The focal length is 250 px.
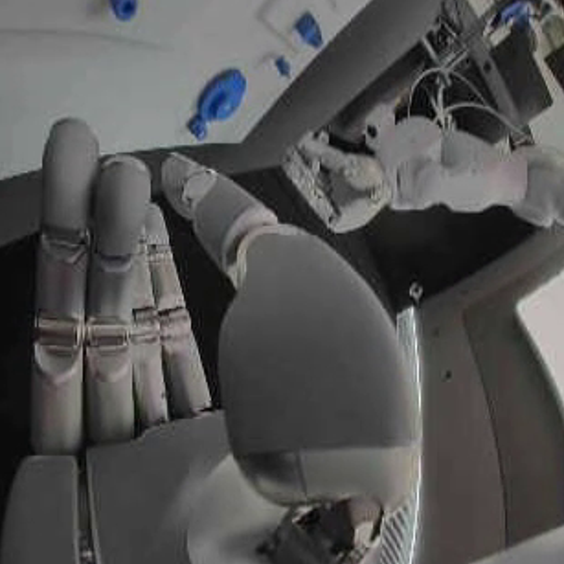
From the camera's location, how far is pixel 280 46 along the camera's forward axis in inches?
9.56

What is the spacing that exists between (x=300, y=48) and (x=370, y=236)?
8.994 feet

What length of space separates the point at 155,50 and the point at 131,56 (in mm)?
20

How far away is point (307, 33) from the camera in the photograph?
8.37 inches

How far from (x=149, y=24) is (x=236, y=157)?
0.368 metres

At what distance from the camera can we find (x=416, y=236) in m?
2.605

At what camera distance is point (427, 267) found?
265.2 centimetres

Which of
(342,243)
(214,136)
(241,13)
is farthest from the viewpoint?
(342,243)

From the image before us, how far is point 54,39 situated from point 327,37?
0.336m

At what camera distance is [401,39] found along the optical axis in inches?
18.26

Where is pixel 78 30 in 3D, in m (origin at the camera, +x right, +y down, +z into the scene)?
(-0.107, -0.119, 0.077)

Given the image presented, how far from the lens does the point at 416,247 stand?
2.664m

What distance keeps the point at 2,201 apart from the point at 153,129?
16.6 cm

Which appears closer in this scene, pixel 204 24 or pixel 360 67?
pixel 204 24

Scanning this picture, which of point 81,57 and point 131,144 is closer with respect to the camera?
point 81,57

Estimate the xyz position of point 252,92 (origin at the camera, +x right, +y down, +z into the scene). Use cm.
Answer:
(-3.0, -20.3, 29.4)

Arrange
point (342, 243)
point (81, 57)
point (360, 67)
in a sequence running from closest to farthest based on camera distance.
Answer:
point (81, 57)
point (360, 67)
point (342, 243)

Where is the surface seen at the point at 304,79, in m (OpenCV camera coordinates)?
(0.052, -0.273, 0.375)

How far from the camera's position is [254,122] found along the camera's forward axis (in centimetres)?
37.2

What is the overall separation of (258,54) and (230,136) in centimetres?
14.4

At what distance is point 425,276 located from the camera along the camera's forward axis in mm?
2721

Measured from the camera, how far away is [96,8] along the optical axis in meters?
0.077

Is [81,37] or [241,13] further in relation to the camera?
[241,13]
